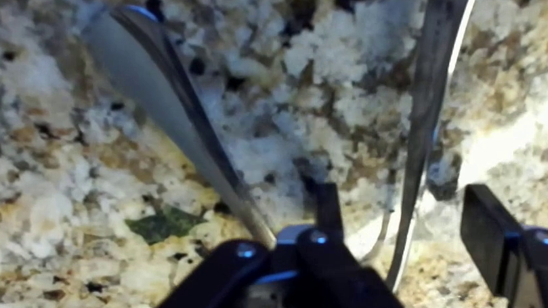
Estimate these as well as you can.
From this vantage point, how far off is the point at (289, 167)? around 16.6 cm
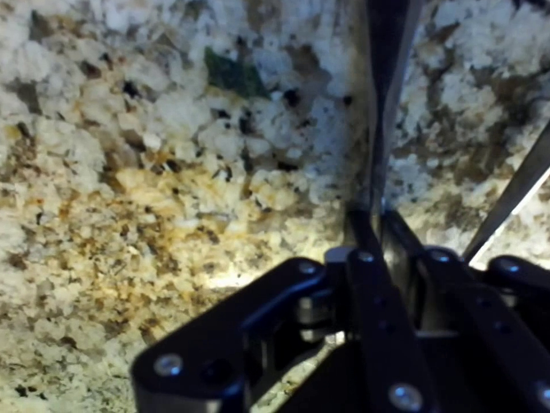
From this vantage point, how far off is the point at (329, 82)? around 14.8 cm
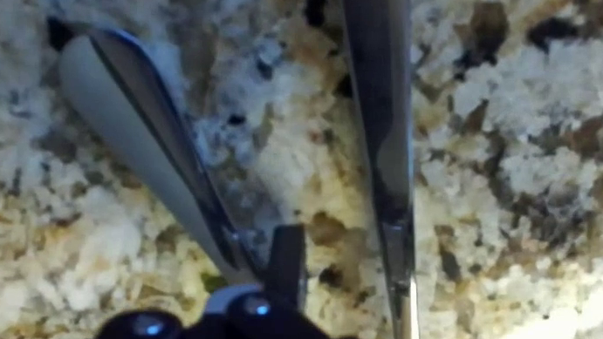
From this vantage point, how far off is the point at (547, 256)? around 16.9 cm
